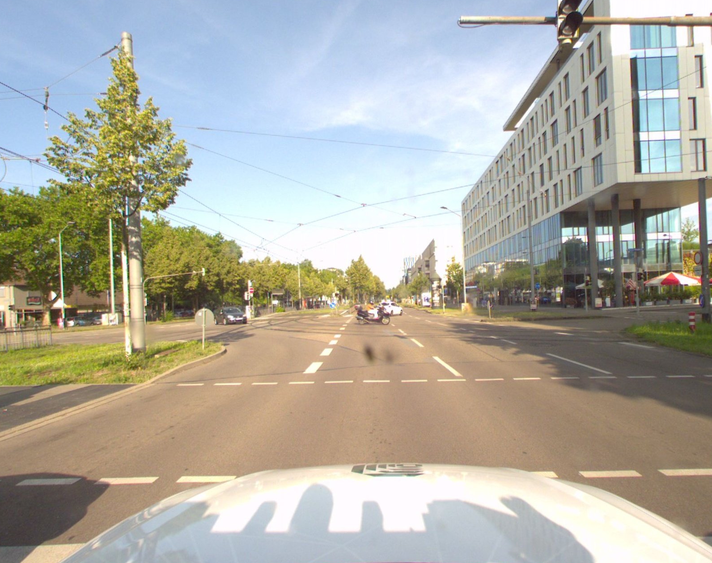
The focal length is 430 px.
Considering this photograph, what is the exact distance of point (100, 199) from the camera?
9.16 metres

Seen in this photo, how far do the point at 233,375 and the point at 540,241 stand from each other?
5279cm

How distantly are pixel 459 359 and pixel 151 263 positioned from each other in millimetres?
55521

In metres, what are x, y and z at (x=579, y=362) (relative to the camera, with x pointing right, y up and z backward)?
(5.05, -1.80, -9.40)

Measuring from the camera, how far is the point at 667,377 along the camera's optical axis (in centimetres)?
752

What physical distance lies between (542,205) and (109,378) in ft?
176

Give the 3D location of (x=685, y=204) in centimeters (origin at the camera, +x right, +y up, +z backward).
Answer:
(3590, 826, -4543)

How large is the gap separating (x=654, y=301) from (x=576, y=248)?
36.1 ft

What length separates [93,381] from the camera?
9.02 meters

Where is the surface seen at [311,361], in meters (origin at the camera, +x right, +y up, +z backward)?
(-1.11, -2.00, -10.99)

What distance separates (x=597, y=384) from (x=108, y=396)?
8279 mm

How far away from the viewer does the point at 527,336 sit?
15.7 metres

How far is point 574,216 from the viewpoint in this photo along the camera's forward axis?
47.5 metres

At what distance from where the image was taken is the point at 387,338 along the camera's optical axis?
16.6 meters

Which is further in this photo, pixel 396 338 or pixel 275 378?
pixel 396 338

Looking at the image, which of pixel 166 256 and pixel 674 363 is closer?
pixel 674 363

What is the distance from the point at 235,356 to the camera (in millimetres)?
12681

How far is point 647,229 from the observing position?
46.9 meters

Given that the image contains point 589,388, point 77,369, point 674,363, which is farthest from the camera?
point 77,369

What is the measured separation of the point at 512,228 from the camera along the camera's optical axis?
65641mm

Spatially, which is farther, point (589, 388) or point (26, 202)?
point (26, 202)

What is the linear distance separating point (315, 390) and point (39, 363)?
10.1m

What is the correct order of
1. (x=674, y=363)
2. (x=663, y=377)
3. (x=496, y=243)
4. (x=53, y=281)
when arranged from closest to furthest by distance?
(x=663, y=377)
(x=674, y=363)
(x=53, y=281)
(x=496, y=243)
